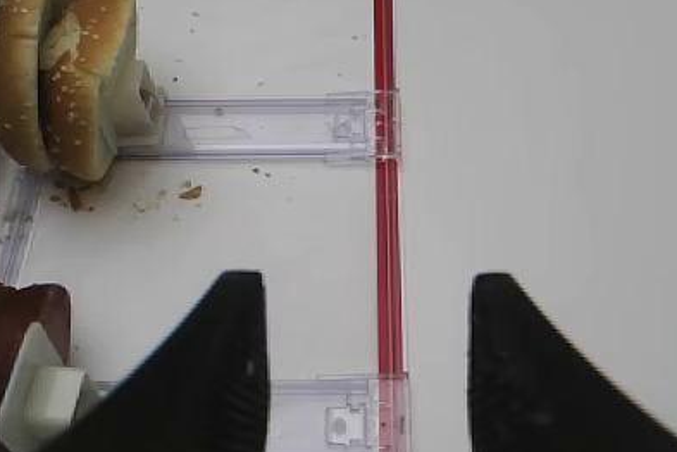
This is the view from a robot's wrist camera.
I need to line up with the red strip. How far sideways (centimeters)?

0.9 centimeters to the right.

